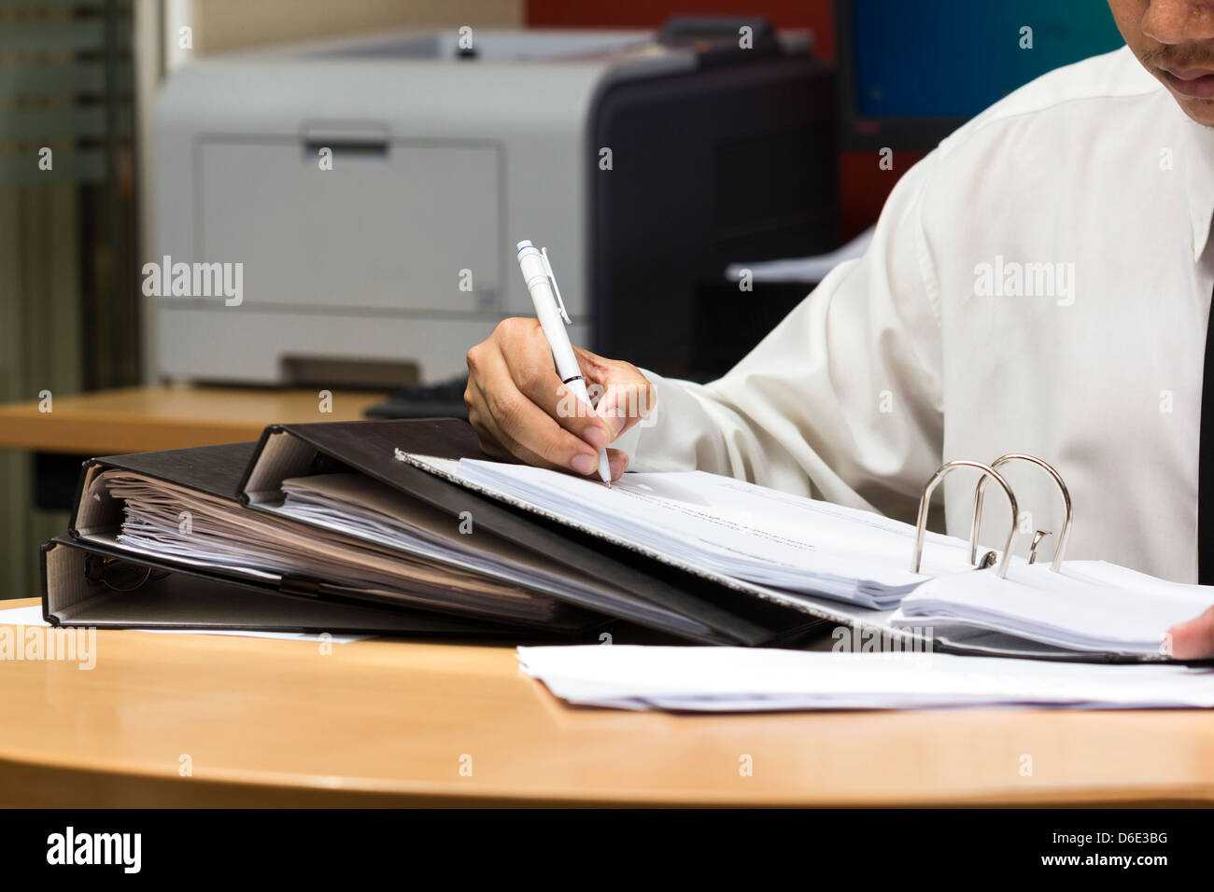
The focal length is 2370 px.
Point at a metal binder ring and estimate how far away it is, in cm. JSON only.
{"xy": [927, 503], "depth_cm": 89.2}
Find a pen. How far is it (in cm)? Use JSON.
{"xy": [555, 327], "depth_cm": 99.6}
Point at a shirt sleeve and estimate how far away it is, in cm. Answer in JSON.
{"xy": [825, 383], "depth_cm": 122.8}
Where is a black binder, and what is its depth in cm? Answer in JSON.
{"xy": [377, 461], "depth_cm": 88.2}
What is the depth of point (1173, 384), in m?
1.118
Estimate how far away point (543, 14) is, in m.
2.426
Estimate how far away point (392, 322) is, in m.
1.771
